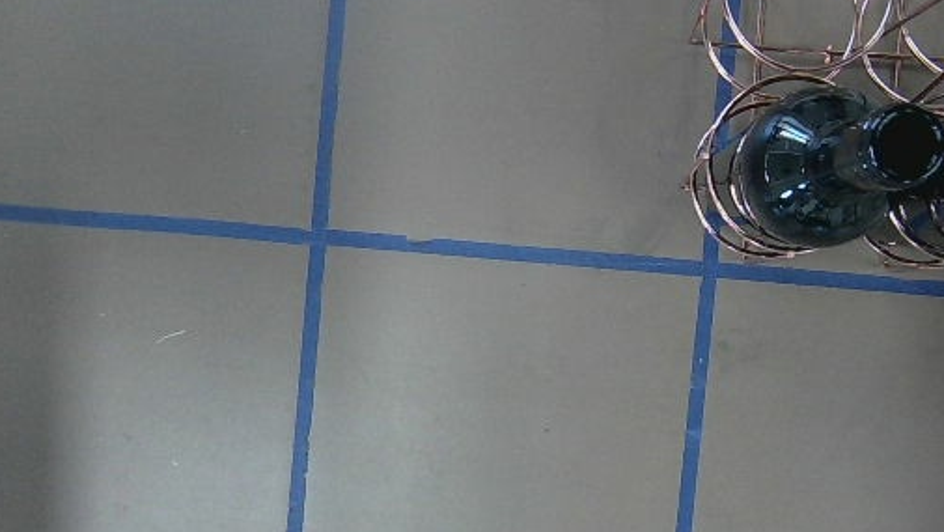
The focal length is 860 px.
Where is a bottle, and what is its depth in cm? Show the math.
Pixel: (819, 159)
Edge pixels: (784, 101), (885, 214)
Size in the image = sqrt((885 - 784)**2 + (214 - 101)**2) = 152 px
Actual size ~ 6.6 cm
Distance from the camera = focal length * actual size / size in the image = 860 * 6.6 / 152 = 37.3 cm
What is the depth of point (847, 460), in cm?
54.4
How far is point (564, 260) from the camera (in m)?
0.537
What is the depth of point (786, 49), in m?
0.529
